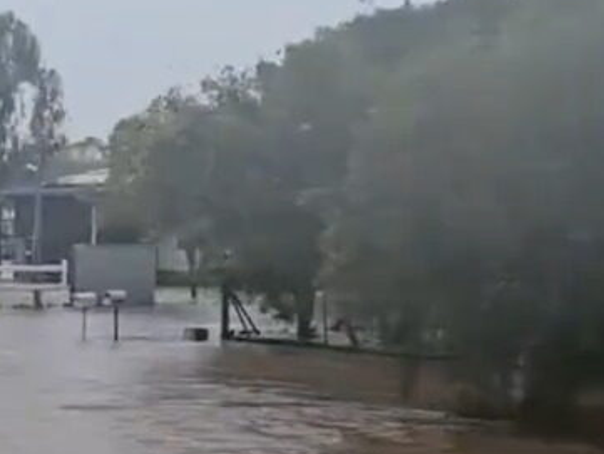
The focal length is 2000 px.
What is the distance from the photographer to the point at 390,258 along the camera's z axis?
61.1 ft

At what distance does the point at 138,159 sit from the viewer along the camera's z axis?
35.6 metres

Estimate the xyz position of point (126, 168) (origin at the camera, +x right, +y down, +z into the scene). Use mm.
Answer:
(-3528, -1174, 40375)

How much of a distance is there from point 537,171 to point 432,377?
525 cm

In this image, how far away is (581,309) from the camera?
58.4ft

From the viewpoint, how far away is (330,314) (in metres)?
25.6

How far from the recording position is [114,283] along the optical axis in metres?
43.1

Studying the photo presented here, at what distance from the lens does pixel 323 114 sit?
27593mm

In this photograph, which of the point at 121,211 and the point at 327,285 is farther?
the point at 121,211

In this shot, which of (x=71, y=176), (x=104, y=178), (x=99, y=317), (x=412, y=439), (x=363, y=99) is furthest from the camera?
(x=71, y=176)

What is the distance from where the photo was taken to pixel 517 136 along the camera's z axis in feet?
57.7

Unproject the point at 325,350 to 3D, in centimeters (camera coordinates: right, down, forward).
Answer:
(31, 172, 2821)

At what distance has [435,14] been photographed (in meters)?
27.3

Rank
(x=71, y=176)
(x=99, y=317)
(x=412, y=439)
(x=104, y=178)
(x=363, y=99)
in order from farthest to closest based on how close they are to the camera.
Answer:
(x=71, y=176) > (x=104, y=178) > (x=99, y=317) > (x=363, y=99) > (x=412, y=439)

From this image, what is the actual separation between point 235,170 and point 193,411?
939cm

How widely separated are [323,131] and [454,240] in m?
9.58

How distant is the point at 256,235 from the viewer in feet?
93.4

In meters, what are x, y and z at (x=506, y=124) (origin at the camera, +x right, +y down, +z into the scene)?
(1.74, -0.88, 17.61)

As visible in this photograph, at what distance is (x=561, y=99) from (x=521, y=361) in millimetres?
2684

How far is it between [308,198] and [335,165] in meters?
2.67

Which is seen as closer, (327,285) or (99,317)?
(327,285)

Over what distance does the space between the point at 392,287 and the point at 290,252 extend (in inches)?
367
